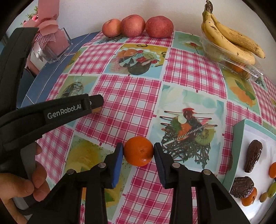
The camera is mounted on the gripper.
Tell me the distance from the viewpoint to the mandarin at column 138, row 151.
10.9 cm
Depth estimate for point column 138, row 156, please.
10.9 cm
Camera-to-point column 65, row 83 range?
21.8 cm
Give the 3D distance separating the mandarin at column 138, row 151 and point column 48, row 145.
20.5 cm
depth from camera for point column 213, row 54
15.3 cm
Compare point column 120, row 101 with point column 174, row 147: which one is closer to the camera?
Point column 174, row 147
Please determine how far apart point column 222, row 92 and point column 138, row 156 are.
18.0 cm
Compare point column 48, row 145 with point column 222, row 92: which one is closer to the camera?
Point column 222, row 92
